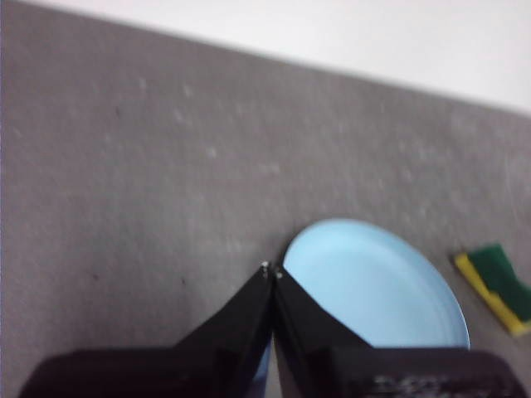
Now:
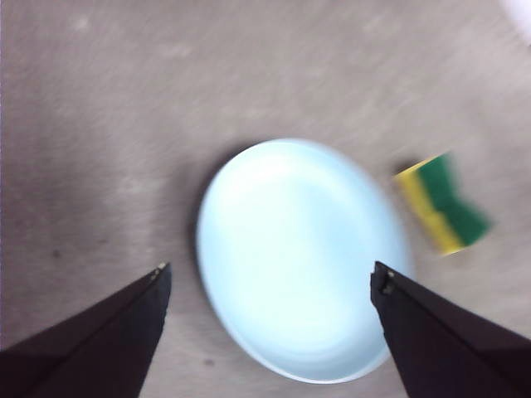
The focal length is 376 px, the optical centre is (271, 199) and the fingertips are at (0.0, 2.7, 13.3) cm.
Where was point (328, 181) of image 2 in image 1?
[386, 256]
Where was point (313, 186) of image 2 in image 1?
[372, 258]
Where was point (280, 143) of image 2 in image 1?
[344, 222]
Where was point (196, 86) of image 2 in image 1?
[283, 189]
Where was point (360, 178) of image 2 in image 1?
[416, 254]
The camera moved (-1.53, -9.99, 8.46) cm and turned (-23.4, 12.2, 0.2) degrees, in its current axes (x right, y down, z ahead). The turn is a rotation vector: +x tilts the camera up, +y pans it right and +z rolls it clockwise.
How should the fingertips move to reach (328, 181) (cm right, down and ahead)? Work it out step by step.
Same point in image 1: (386, 256)
Lens distortion: small
With the camera's turn undone = (386, 256) rotated by (23.4, -12.2, -0.2) degrees = (303, 100)
Parallax in y = 100 - 181 = -81 px
Pixels from centre = 100 - 199 = -99 px
Depth = (focal length * move down - pixels from centre * move ahead) / parallax = (376 * (-9.99) - (-99) * 8.46) / (-81) = (-3756.24 - (-837.54)) / (-81) = -2918.7 / (-81) = 36.0 cm
Right of the camera = (x - centre x) * depth / focal length = (328 - 271) * 36.0 / 376 = 5.5 cm
Down from the camera = (y - centre y) * depth / focal length = (181 - 199) * 36.0 / 376 = -1.7 cm
Offset = (right, down, depth) - fingertips = (5.5, -1.7, 36.0) - (0.0, 2.7, 13.3) = (5.5, -4.4, 22.7) cm
Would the fingertips close on that exact spot? no
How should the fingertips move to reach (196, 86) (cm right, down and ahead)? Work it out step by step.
Same point in image 1: (283, 189)
Lens distortion: small
With the camera's turn undone = (283, 189) rotated by (23.4, -12.2, -0.2) degrees = (198, 22)
Parallax in y = 22 - 86 = -64 px
Pixels from centre = 22 - 199 = -177 px
Depth = (focal length * move down - pixels from centre * move ahead) / parallax = (376 * (-9.99) - (-177) * 8.46) / (-64) = (-3756.24 - (-1497.42)) / (-64) = -2258.82 / (-64) = 35.3 cm
Right of the camera = (x - centre x) * depth / focal length = (196 - 271) * 35.3 / 376 = -7.0 cm
Down from the camera = (y - centre y) * depth / focal length = (86 - 199) * 35.3 / 376 = -10.6 cm
Offset = (right, down, depth) - fingertips = (-7.0, -10.6, 35.3) - (0.0, 2.7, 13.3) = (-7.0, -13.3, 22.0) cm
Would the fingertips close on that exact spot? no
